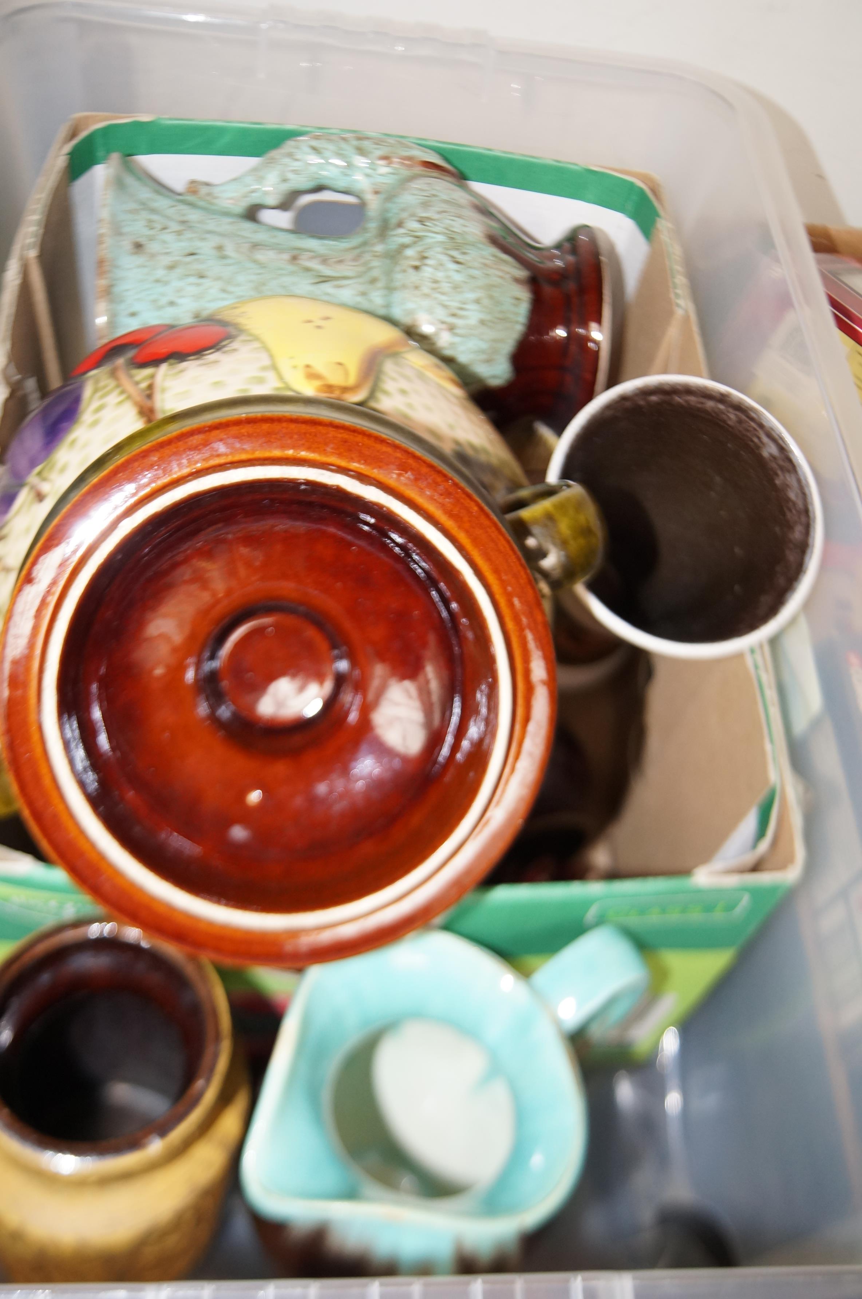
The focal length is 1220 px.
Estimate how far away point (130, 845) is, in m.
0.26
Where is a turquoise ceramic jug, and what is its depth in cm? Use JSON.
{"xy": [518, 1063], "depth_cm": 33.1}
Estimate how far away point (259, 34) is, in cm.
39.9
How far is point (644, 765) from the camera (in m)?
0.41
